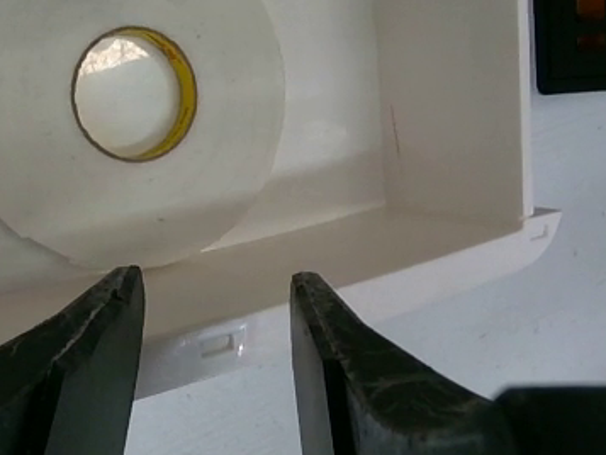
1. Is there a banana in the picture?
No, there is no banana in the picture.
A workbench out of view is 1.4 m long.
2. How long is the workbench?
1.4 m
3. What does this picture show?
Two dark gripper fingers reach over a white open container holding a large white roll with a yellow inner ring, all on a pale surface.
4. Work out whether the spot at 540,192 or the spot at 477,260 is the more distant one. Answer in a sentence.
When the spot at 540,192 and the spot at 477,260 are compared by camera distance, the farther is the spot at 540,192.
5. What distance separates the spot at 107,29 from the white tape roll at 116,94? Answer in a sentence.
Between the spot at 107,29 and the white tape roll at 116,94, the distance is 0.021 m.
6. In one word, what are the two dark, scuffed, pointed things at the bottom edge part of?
Gripper
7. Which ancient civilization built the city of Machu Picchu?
Machu Picchu was built by the Inca.
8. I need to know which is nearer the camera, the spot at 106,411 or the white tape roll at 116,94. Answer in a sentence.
The nearer to the camera, of the spot at 106,411 and the white tape roll at 116,94, is the spot at 106,411.
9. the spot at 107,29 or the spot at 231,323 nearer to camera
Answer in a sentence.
Out of the spot at 107,29 and the spot at 231,323, closest to the camera is the spot at 231,323.
